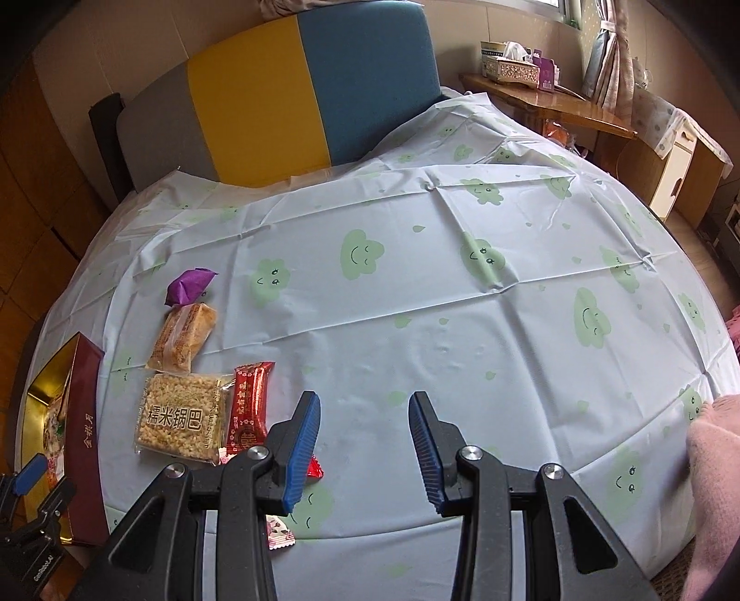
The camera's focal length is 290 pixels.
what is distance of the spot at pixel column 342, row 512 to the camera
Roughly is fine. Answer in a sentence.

The depth is 0.16 m.

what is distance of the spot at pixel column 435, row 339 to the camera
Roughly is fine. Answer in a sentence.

The depth is 0.22 m.

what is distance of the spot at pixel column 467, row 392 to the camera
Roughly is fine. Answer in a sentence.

The depth is 0.19 m.

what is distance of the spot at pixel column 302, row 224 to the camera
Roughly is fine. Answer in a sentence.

The depth is 0.33 m.

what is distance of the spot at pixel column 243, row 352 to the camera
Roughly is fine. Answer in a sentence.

The depth is 0.24 m.

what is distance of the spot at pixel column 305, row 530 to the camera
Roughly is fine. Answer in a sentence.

The depth is 0.15 m.

